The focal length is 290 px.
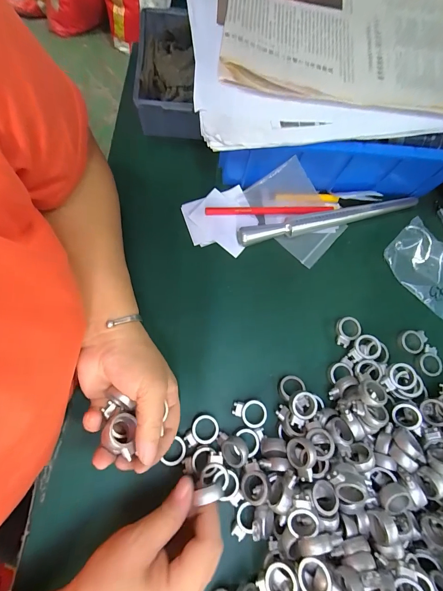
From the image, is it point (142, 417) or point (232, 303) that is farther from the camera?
point (232, 303)

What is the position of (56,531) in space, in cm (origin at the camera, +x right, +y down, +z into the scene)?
(-14.5, 20.8, 25.4)

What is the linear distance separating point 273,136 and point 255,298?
0.167m

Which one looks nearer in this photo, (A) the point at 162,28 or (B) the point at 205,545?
(B) the point at 205,545

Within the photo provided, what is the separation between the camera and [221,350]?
31.6cm

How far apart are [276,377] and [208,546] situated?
15.4cm

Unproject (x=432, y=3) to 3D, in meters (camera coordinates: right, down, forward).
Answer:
(0.228, -0.315, 0.312)

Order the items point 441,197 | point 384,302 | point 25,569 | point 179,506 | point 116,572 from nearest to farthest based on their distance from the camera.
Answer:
point 116,572 → point 179,506 → point 25,569 → point 384,302 → point 441,197

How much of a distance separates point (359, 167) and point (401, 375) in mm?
229

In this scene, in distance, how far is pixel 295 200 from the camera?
0.358 metres

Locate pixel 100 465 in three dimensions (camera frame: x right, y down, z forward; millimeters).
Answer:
(-90, 126, 214)

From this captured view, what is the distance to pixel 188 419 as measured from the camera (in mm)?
286

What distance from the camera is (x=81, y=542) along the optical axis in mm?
254

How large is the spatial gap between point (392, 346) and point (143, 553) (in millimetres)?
305

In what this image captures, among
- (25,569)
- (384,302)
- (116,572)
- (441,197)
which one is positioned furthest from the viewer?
(441,197)

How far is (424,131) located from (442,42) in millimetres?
106

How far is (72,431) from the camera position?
0.893ft

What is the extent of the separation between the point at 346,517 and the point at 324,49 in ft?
1.459

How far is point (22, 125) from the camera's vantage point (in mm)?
156

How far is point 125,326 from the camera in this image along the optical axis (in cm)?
23.9

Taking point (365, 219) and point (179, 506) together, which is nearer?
point (179, 506)

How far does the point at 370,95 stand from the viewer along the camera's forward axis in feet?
0.931

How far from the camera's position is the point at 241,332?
325mm
